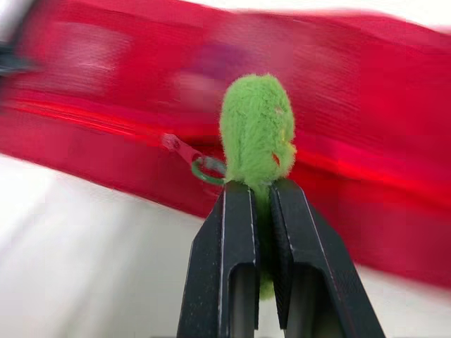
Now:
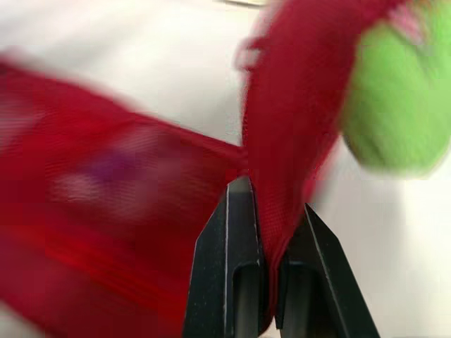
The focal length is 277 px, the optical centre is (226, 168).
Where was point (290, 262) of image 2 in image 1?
on the gripper
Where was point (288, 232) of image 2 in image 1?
on the gripper
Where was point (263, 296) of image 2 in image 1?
on the gripper
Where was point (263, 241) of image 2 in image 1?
on the gripper
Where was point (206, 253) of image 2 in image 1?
on the gripper
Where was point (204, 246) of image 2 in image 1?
on the gripper
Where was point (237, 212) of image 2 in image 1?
on the gripper
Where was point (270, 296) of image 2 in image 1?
on the gripper
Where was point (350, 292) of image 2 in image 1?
on the gripper
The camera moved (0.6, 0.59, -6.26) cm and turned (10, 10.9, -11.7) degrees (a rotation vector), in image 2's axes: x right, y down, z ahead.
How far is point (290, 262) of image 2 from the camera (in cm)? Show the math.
Same point in image 1: it moves with the camera, so can't triangulate
Depth ~ 5.8 cm
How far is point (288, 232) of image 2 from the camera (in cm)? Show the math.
Same point in image 1: it moves with the camera, so can't triangulate
Depth ~ 6.3 cm
